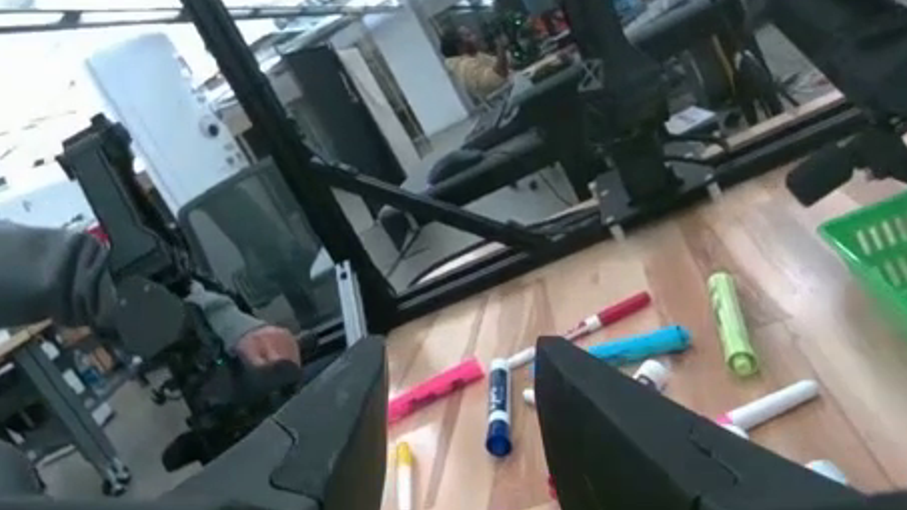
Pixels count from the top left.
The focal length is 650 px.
1. Exercise: find the lateral displacement from the fingertips to the blue marker at x=639, y=349. Give it in cm. Positive means left.
-16.2
2. Compute the depth of the blue marker at x=639, y=349 in camera coordinates. Give it in cm.
47.0
